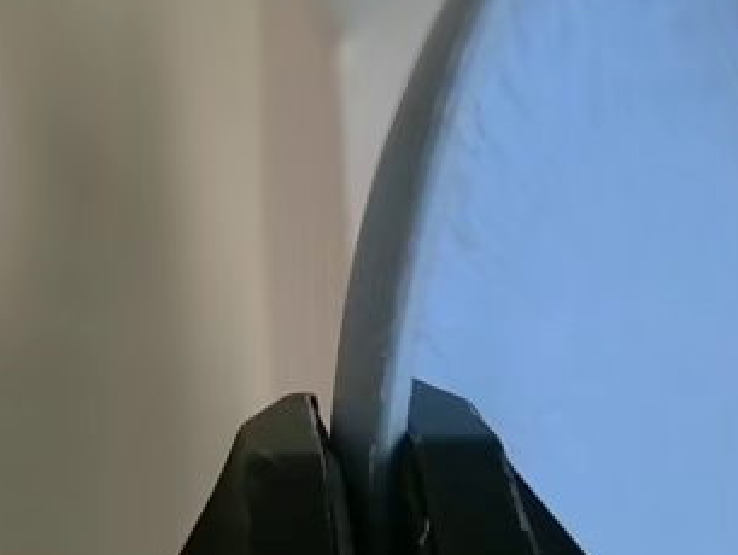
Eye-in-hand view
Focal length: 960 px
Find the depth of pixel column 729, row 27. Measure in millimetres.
154 mm.
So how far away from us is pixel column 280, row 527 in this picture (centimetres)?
7 cm.
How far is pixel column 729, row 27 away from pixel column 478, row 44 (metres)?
0.08 m.
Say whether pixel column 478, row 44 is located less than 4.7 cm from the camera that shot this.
No.
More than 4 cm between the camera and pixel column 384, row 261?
Yes.
